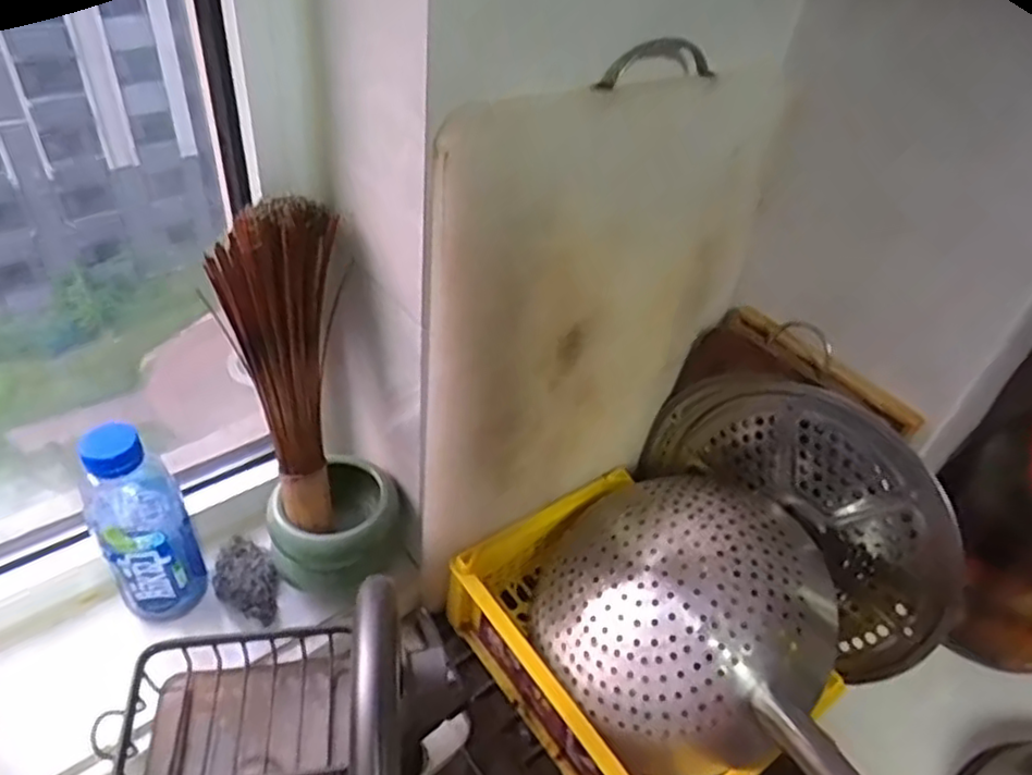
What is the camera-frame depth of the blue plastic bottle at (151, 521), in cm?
58.9
